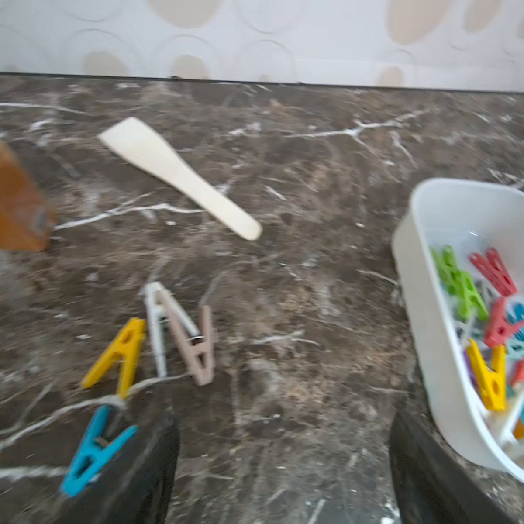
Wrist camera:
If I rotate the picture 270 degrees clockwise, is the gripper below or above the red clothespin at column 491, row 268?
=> below
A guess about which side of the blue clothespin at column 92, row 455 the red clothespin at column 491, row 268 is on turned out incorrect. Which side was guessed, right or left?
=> left
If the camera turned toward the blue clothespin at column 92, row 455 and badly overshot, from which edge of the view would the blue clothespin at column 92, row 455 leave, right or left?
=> right
